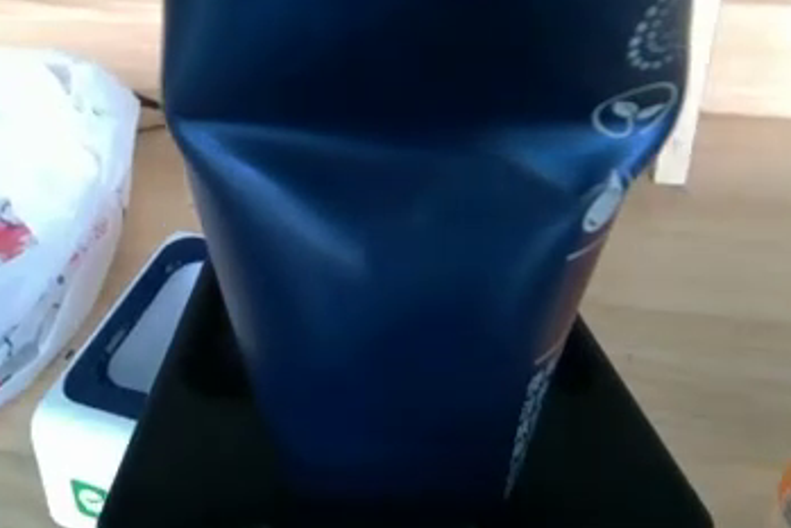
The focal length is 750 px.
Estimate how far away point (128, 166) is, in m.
0.426
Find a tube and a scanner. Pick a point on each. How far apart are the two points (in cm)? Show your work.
Tube: at (424, 132), depth ≈ 5.0 cm
Scanner: at (118, 393), depth ≈ 26.3 cm
Gap across the image ≈ 10.4 cm
Depth gap = 26.3 - 5.0 = 21.3 cm
Distance = sqrt(gap across the image^2 + depth gap^2) = sqrt(10.4^2 + 21.3^2) = 23.7 cm
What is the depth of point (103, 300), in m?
0.403
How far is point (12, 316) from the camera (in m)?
0.354
